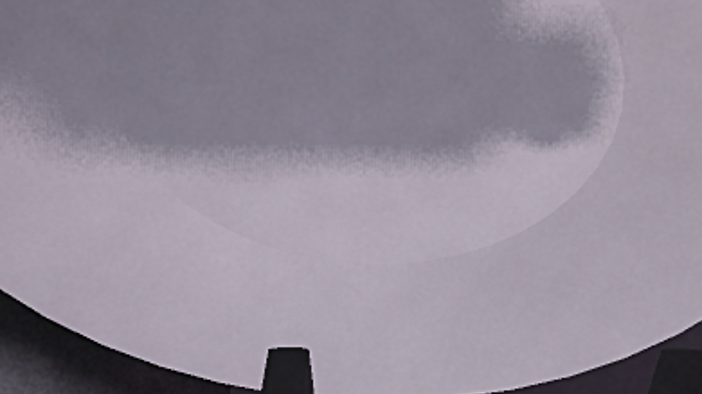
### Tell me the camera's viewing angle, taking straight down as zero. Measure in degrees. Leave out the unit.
50

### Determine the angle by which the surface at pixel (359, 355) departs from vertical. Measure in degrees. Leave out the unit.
66

